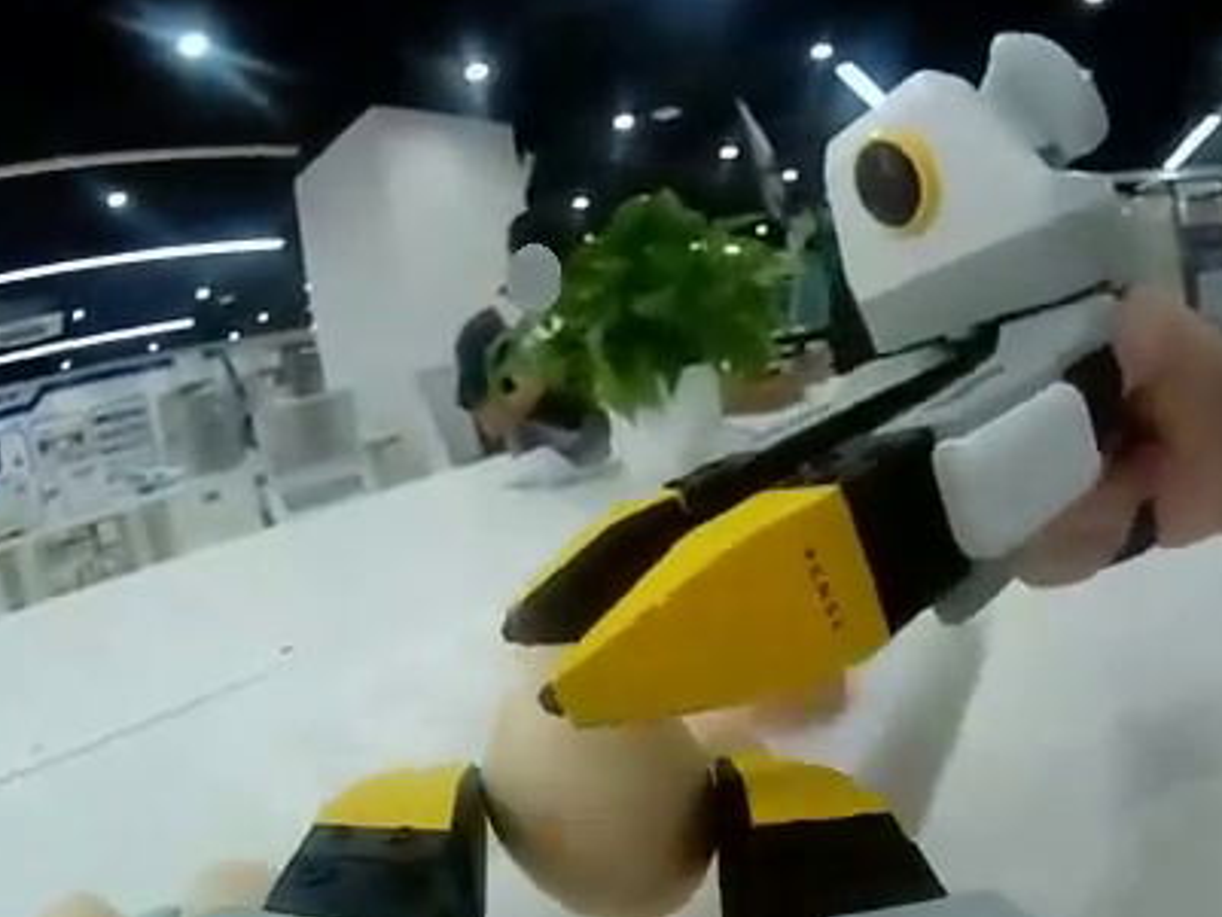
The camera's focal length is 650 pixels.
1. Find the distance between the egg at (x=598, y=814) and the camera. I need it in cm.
9.3 centimetres.
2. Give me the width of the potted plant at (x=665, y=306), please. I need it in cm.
22.0 centimetres.
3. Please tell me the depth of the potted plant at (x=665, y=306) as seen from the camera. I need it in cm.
67.2 centimetres.
